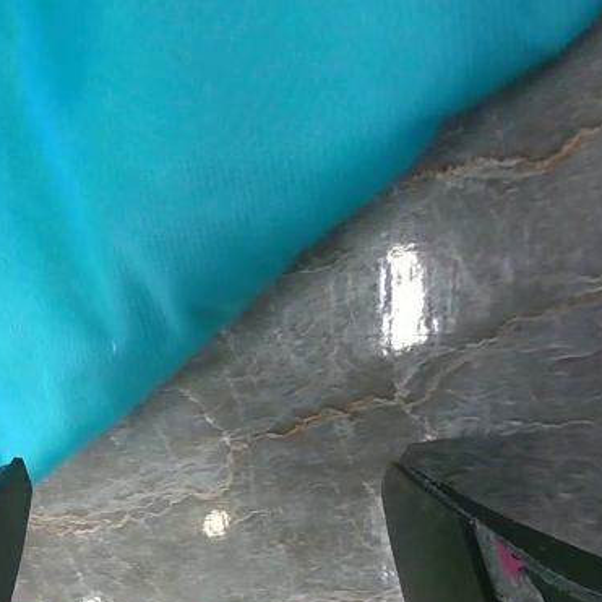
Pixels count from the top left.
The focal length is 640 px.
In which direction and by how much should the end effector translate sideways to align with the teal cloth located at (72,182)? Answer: 3.0 centimeters to the left.
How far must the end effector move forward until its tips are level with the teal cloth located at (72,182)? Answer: 4.9 centimeters.
